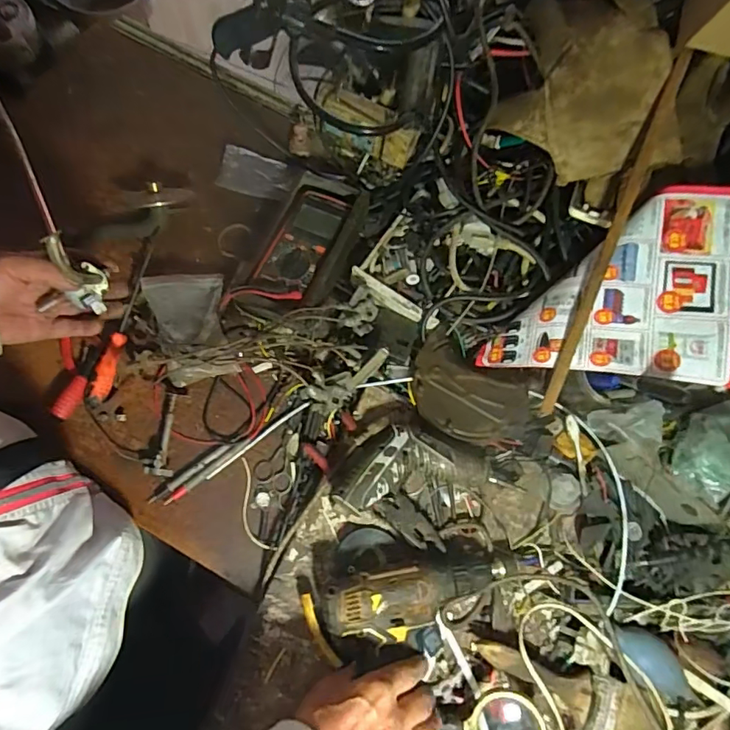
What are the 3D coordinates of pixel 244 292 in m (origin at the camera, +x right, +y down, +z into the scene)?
(-0.153, -0.092, 0.626)

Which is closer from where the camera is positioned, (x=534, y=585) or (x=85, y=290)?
(x=85, y=290)

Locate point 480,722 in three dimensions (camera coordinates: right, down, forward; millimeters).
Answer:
(114, 357, 531)

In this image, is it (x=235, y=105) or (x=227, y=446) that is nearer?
(x=227, y=446)

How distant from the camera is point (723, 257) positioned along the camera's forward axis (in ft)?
1.79

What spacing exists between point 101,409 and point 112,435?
0.04m

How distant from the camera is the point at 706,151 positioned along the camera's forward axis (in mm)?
595

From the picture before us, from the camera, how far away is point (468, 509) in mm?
611

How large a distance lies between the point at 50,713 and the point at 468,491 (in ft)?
1.50

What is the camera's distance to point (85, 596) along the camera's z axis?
456 millimetres

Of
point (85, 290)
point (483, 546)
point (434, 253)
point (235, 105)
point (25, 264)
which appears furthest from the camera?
point (235, 105)

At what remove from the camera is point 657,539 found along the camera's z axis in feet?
2.04

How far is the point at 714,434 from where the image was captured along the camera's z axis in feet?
1.81

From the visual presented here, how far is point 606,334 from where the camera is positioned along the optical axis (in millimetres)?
564

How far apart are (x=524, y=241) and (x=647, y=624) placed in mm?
444

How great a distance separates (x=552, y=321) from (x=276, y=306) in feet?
1.06

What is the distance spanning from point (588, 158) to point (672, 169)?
0.319ft

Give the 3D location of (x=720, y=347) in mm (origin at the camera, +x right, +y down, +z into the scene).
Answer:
(348, -19, 531)

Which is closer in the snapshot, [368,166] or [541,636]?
[541,636]

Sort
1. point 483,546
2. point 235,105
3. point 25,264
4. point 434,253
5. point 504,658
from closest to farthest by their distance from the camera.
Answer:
1. point 25,264
2. point 504,658
3. point 483,546
4. point 434,253
5. point 235,105

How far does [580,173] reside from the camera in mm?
596

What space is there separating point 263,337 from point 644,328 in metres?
0.41

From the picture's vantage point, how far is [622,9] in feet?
1.78
